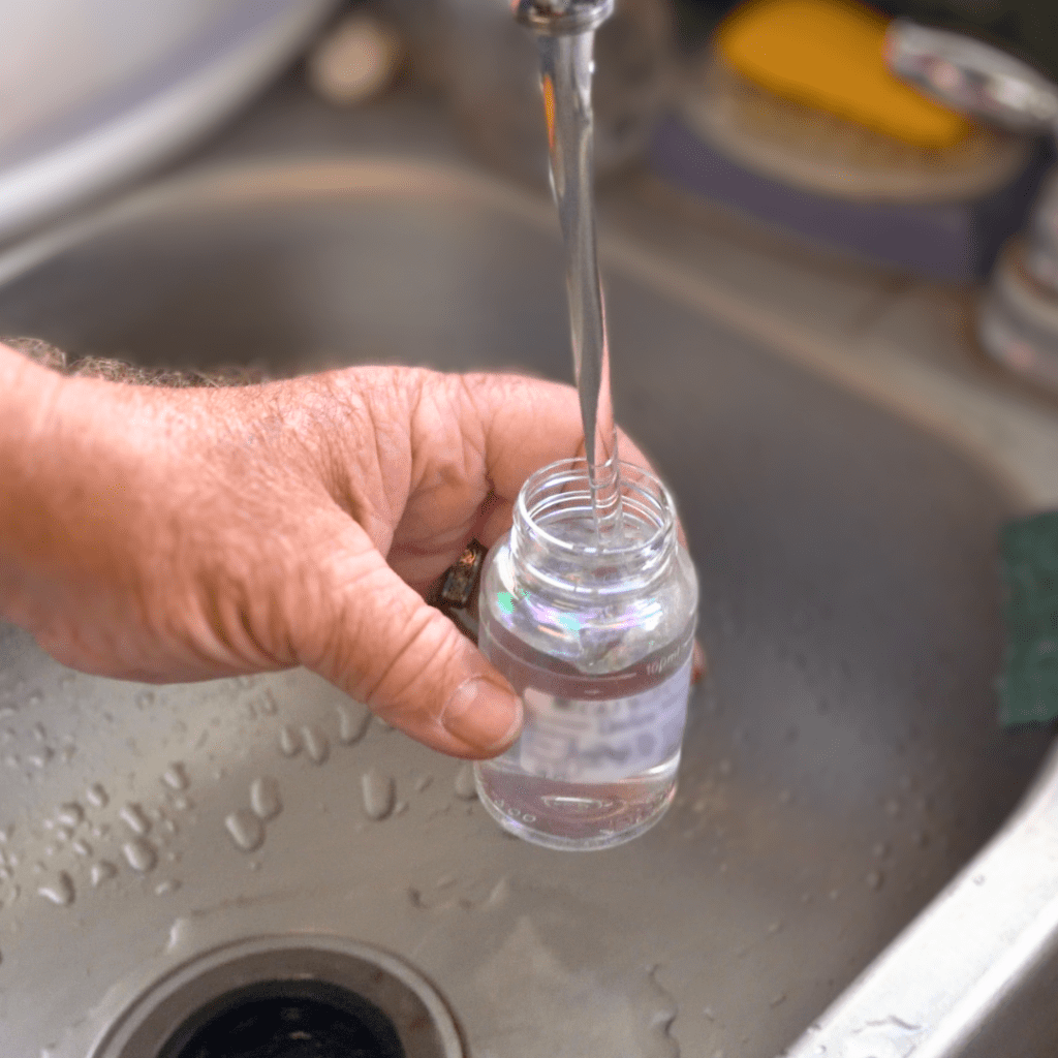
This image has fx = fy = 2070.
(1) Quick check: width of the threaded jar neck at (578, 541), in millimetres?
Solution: 38
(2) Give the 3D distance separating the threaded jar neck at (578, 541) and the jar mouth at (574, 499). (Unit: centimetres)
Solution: 1.6
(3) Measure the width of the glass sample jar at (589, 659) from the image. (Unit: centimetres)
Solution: 4.9
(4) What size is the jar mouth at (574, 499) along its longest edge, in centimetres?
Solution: 3.8
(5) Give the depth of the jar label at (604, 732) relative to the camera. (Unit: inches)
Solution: 18.7
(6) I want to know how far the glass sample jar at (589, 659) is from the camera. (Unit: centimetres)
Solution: 47.8
